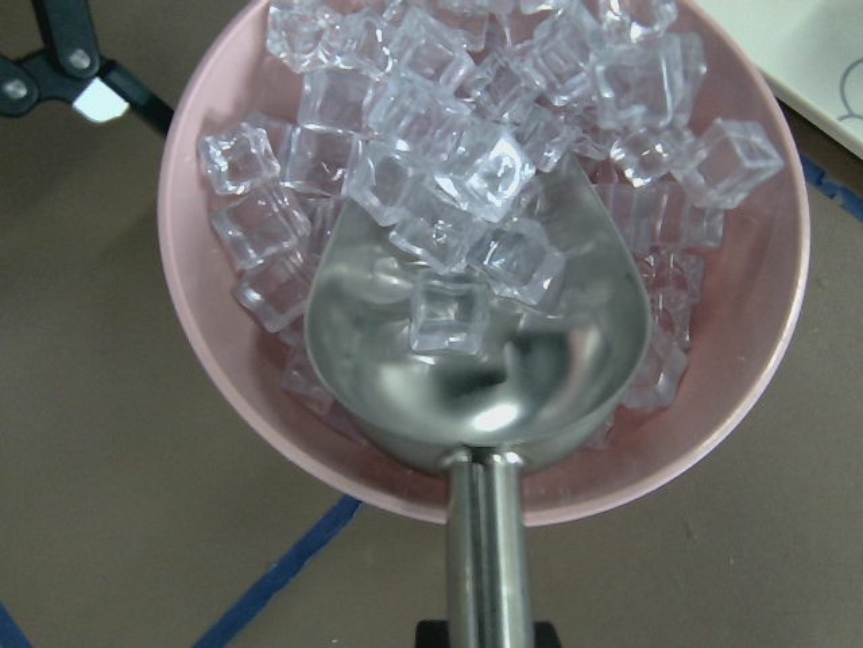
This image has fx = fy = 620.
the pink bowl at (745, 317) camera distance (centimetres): 20.3
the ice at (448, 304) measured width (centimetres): 2.1
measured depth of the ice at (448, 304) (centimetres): 17.0
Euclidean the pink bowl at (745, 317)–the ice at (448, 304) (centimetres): 10.3
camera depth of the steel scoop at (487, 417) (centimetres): 14.9
